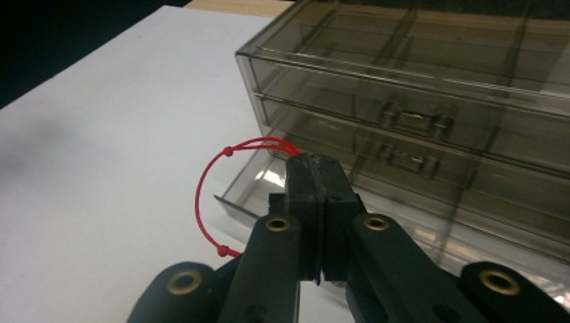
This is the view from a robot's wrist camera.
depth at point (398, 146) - 17.5 cm
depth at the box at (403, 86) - 14.5 cm
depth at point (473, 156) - 15.2 cm
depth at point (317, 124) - 20.1 cm
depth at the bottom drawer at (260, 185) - 24.8 cm
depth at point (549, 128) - 12.4 cm
